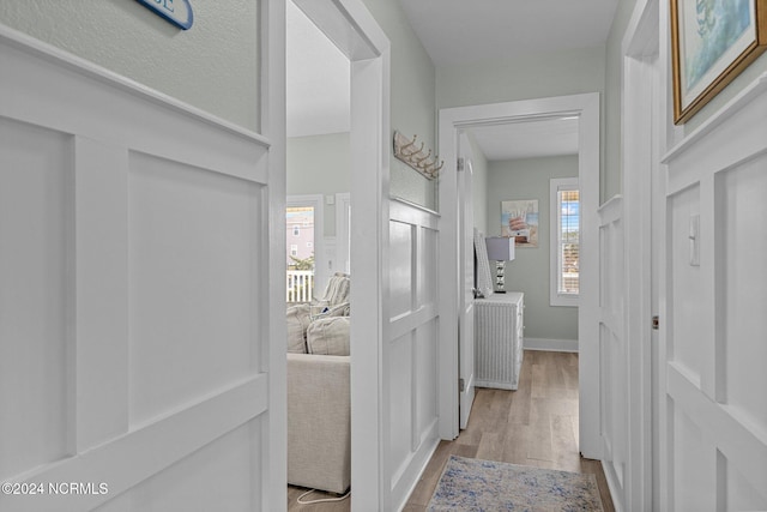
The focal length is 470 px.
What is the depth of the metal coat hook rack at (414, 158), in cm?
251.2
